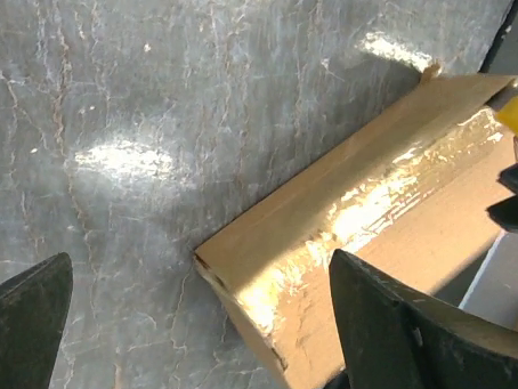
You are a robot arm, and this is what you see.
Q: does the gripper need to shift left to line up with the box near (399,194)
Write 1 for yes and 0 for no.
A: 0
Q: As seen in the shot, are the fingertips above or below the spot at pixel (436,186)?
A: below
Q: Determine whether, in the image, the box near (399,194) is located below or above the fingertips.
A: above
